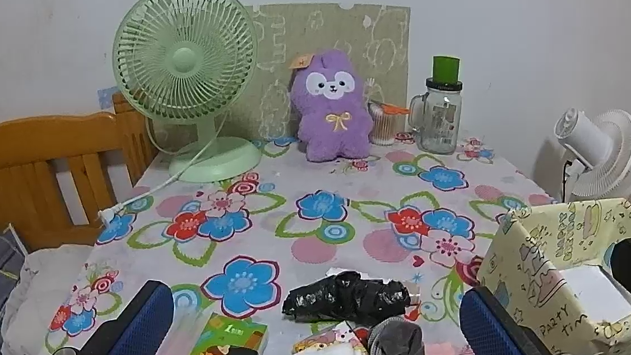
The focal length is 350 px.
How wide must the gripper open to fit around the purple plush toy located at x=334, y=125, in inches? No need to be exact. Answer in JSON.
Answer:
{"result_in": 5}
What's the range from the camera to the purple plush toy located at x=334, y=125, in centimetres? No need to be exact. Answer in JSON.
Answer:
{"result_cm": 61}
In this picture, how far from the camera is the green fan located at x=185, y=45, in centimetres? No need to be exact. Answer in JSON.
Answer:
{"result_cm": 42}
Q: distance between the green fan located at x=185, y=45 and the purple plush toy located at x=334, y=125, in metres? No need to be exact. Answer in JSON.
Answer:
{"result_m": 0.29}
